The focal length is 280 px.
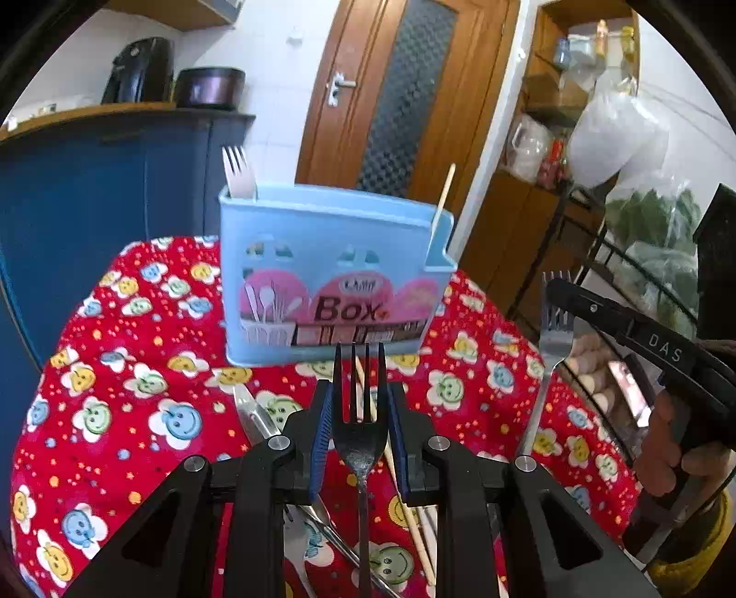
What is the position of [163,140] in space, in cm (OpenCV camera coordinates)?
(-53.8, -47.5, 51.8)

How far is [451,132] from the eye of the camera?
1.134 m

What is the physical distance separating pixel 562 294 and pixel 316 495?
0.183 meters

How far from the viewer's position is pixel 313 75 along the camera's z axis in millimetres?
953

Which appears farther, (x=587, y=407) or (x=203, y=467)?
(x=587, y=407)

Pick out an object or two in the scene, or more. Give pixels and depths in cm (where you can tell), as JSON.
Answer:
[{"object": "wooden door", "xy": [405, 92], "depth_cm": 101.6}, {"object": "light blue utensil box", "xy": [331, 275], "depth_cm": 19.2}, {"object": "steel fork", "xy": [359, 441], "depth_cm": 10.3}, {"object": "wire rack", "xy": [601, 271]}, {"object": "white plastic fork", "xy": [237, 175], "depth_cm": 17.7}, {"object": "red smiley tablecloth", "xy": [137, 368], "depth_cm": 18.2}]

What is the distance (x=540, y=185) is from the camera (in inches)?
34.08

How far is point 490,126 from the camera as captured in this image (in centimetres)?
109.8

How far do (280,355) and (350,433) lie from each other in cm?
13.9

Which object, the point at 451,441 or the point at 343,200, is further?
the point at 343,200

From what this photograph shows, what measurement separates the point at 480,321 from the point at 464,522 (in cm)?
34.6

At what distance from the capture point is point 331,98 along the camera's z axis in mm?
1014

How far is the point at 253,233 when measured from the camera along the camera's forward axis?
164 millimetres

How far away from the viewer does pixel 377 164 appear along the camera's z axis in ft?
4.049

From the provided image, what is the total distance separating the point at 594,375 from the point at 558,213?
29.8cm

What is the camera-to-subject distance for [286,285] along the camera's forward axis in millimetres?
189

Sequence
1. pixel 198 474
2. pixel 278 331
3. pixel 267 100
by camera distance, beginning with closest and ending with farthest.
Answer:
pixel 198 474 → pixel 278 331 → pixel 267 100

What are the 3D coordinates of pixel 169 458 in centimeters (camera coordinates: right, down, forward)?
(-12.5, 9.3, 13.5)
